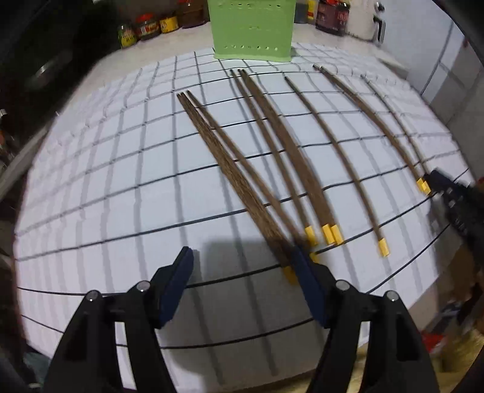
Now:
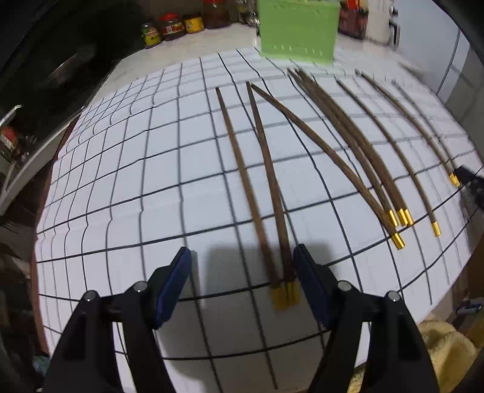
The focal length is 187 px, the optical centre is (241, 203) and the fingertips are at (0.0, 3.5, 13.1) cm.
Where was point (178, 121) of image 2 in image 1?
[144, 125]
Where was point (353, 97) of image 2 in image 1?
[298, 94]
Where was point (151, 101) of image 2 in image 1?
[123, 103]
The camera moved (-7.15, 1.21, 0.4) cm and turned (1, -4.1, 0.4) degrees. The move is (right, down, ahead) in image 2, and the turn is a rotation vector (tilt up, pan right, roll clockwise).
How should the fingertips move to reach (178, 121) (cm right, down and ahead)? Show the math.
In image 1: (144, 125)
Lens distortion: too large to triangulate
Estimated depth ≈ 20.0 cm
Right of the camera ≈ -7.6 cm
Down from the camera ≈ -9.9 cm
From the fingertips = (right, down, depth) - fingertips = (-7.6, -9.9, 20.0) - (0.0, 3.5, 13.1) = (-7.6, -13.4, 6.9) cm
Between the fingers? no
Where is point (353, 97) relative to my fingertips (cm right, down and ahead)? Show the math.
In image 1: (298, 94)
Lens distortion: too large to triangulate
Estimated depth ≈ 20.1 cm
Right of the camera ≈ 16.1 cm
Down from the camera ≈ -15.3 cm
From the fingertips = (right, down, depth) - fingertips = (16.1, -15.3, 20.1) - (0.0, 3.5, 13.1) = (16.1, -18.8, 7.0) cm
Between the fingers? no
